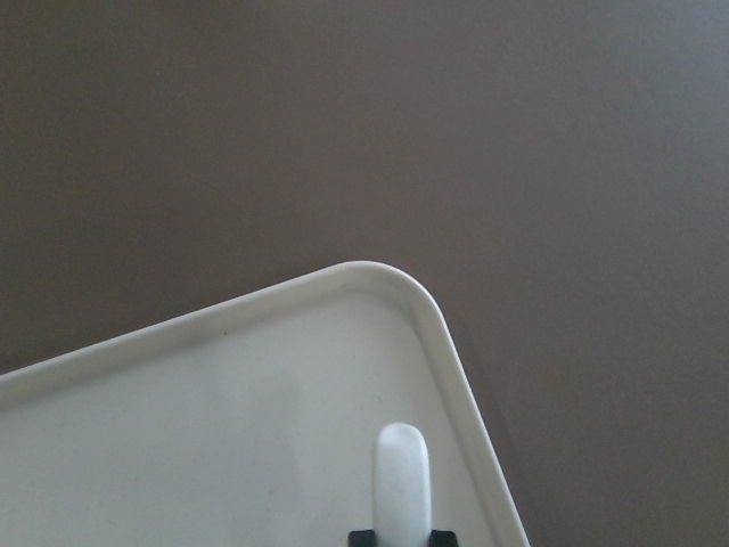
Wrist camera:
| point [648, 337] depth from viewpoint | 23.7 cm. |
| Euclidean point [373, 367]–point [648, 337] | 12.6 cm. |
| farther object (point [537, 103] | point [113, 298]) | Point [537, 103]. |
| distance camera to point [657, 425] | 22.9 cm. |
| point [706, 186] depth from viewpoint | 25.7 cm. |
